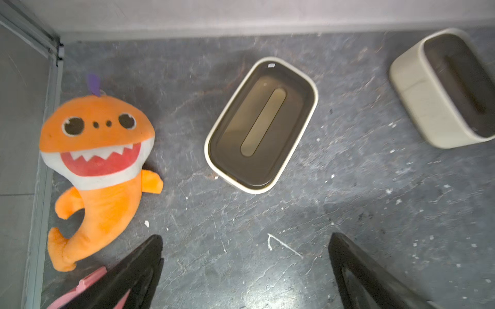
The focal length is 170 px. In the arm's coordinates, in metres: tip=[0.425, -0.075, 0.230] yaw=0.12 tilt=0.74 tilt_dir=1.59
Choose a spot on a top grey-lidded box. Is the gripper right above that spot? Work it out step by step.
Top grey-lidded box: at (258, 129)
Going straight down, the gripper lands at: (235, 213)
Gap right in the image ~ 0.030 m
Gap up in the image ~ 0.117 m
Image right, in the arm's axes = (cos(yaw), sin(yaw)) = (cos(0.12), sin(0.12)) = (0.993, 0.120)
Image up, in the arm's axes = (-sin(yaw), cos(yaw)) = (-0.120, 0.993)
Move = gap right * image right + gap up * image up = 0.030 * (0.993, 0.120) + 0.117 * (-0.120, 0.993) = (0.016, 0.120) m
Target = tip + move = (0.425, -0.075) + (0.016, 0.120) = (0.441, 0.045) m
Length of the move = sqrt(0.016**2 + 0.120**2) = 0.121 m
Lined up (within 0.02 m)? 0.121 >= 0.02, so no
